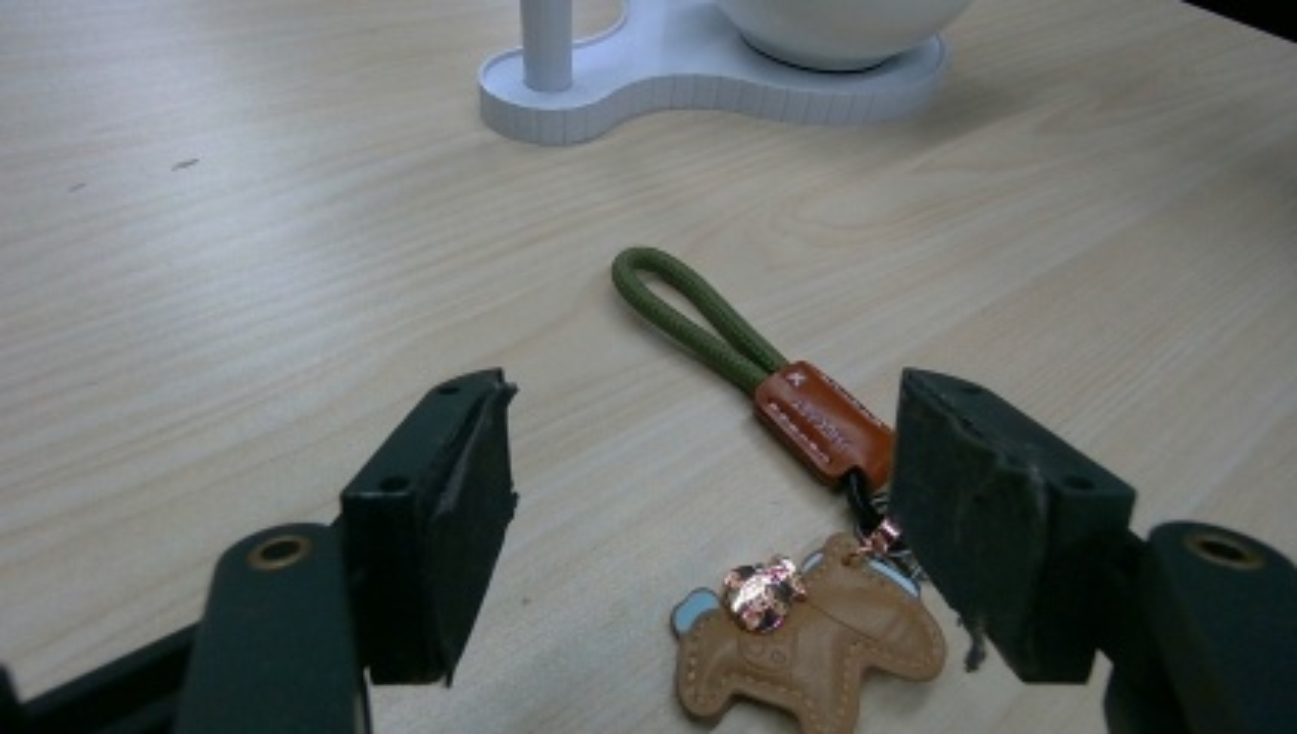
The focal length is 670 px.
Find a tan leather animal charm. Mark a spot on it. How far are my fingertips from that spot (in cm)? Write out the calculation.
Where the fingertips would meet: at (705, 411), depth ≈ 11.4 cm
Tan leather animal charm: at (858, 628), depth ≈ 14.1 cm
Forward = object depth − fingertip depth = 14.1 − 11.4 = 2.7 cm
Right of the fingertips ≈ 3.5 cm
Down from the fingertips ≈ 4.8 cm
Straight-line distance = √(forward² + right² + down²) = √(2.7² + 3.5² + 4.8²) = 6.5 cm
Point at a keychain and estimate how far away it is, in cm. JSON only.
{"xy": [781, 640], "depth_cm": 13.9}
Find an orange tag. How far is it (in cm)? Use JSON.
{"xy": [827, 426], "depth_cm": 17.2}
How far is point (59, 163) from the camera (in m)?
0.231
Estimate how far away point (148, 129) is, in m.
0.250
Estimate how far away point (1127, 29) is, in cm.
42.0
